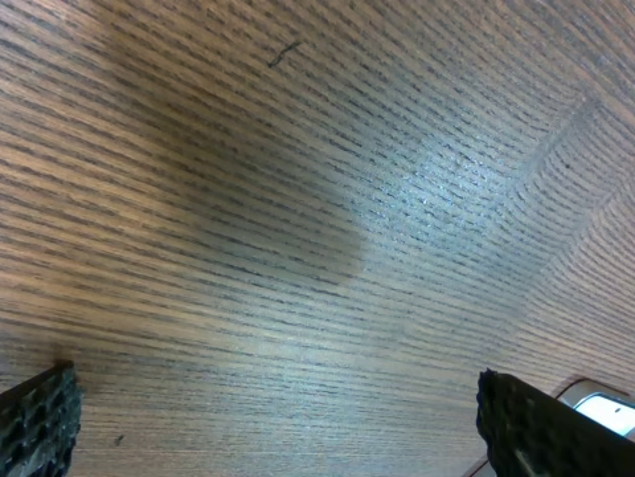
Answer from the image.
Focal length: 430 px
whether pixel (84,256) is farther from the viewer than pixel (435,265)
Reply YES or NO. NO
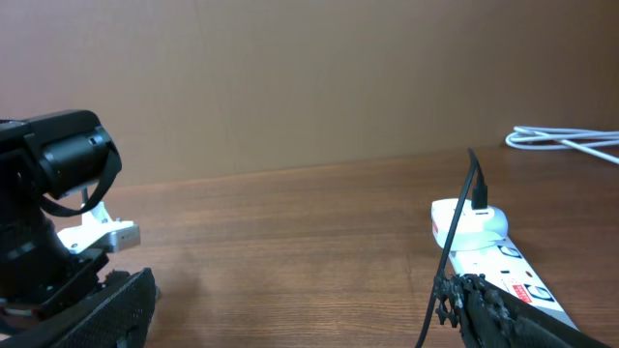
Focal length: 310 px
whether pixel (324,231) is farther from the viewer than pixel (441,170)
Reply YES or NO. NO
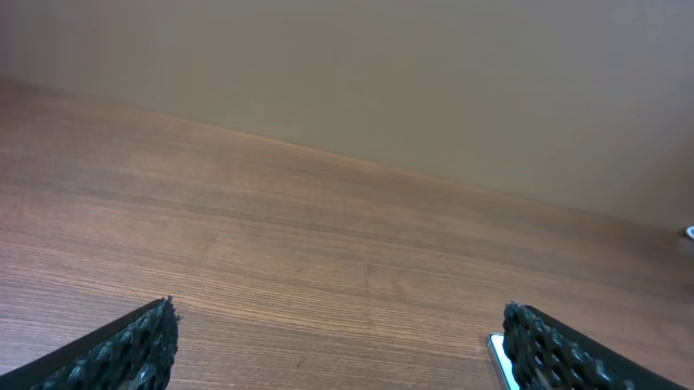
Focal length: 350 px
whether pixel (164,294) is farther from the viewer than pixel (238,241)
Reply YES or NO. NO
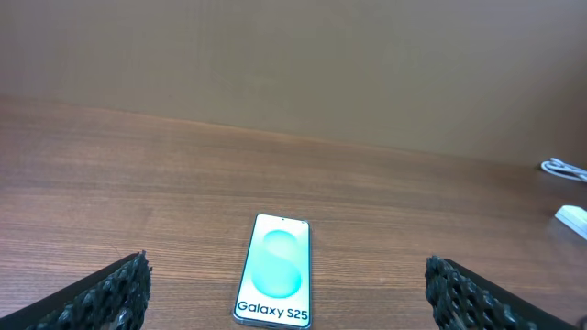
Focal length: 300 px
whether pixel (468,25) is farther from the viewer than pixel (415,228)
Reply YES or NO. YES
